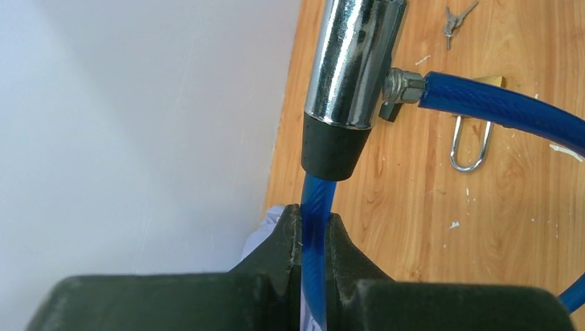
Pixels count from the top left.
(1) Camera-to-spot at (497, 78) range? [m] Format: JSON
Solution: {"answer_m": 0.386}
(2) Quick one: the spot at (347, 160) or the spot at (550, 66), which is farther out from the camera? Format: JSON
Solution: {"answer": "spot at (550, 66)"}
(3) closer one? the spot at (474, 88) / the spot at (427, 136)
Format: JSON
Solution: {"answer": "spot at (474, 88)"}
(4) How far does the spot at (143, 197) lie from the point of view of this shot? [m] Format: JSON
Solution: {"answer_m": 0.667}
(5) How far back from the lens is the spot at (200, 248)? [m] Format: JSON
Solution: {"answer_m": 0.716}
